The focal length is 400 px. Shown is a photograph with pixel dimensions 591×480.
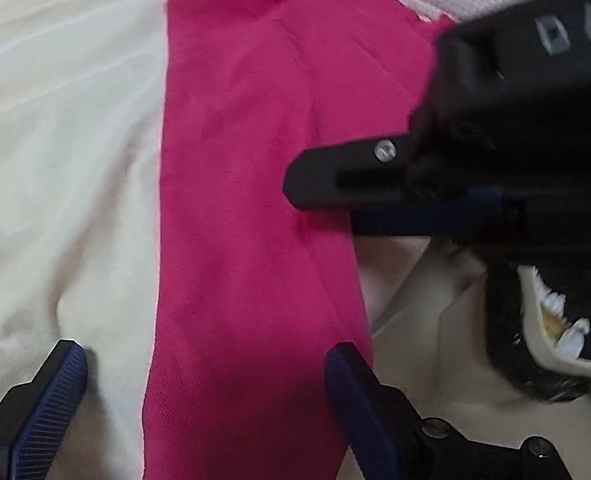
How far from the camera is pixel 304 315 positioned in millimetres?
119

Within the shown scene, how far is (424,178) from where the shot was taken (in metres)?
0.077

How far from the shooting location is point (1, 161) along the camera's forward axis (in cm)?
13.0

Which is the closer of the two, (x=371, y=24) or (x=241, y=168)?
(x=241, y=168)

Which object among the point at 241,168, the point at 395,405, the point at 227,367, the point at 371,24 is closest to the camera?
the point at 395,405

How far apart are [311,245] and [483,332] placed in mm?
459

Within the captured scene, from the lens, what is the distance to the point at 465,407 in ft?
1.830

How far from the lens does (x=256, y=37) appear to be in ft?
0.626

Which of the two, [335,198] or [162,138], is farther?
[162,138]

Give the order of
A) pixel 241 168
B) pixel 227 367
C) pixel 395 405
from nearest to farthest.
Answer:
1. pixel 395 405
2. pixel 227 367
3. pixel 241 168

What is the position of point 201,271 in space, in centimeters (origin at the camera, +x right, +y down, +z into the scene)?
(-2.8, 1.0, 11.8)

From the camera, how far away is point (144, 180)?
0.133m

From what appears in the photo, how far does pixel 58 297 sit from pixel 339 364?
0.086 meters

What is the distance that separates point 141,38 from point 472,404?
0.634m

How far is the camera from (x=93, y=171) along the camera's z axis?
133 millimetres

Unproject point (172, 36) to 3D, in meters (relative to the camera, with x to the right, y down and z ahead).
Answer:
(-0.063, -0.114, 0.191)

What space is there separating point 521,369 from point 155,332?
45.2 cm

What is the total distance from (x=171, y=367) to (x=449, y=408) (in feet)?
1.960

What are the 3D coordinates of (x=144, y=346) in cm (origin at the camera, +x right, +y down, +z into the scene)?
(-4.2, 3.1, 10.4)

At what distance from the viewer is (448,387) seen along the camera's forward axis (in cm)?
56.7

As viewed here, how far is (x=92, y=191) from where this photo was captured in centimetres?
12.8

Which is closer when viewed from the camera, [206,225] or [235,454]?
[235,454]

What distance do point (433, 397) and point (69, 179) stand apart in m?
0.619
